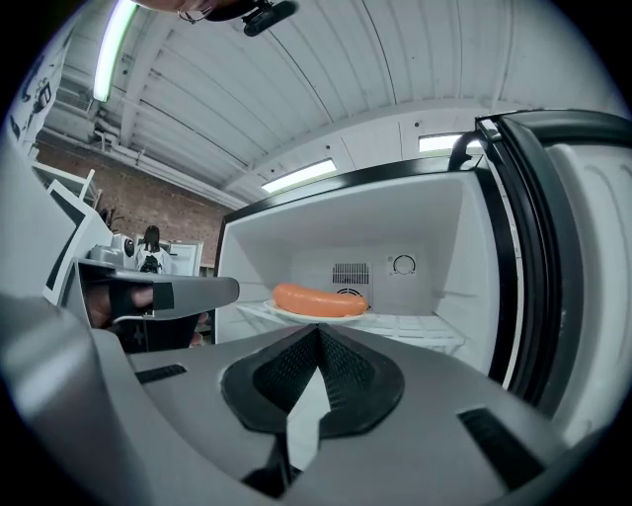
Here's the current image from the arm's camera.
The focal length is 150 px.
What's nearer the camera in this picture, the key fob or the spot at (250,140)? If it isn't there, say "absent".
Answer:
absent
Range to the round dial, in m? Round it. Digits only. If it isn't there, say "absent".
Answer:
0.29
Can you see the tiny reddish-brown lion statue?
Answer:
no
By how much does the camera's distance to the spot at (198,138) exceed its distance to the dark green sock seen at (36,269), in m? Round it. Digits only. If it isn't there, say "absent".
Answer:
absent
Where along the depth axis is the spot at (321,310), counting from the camera, in m? Round it. Digits only.
Answer:
0.20
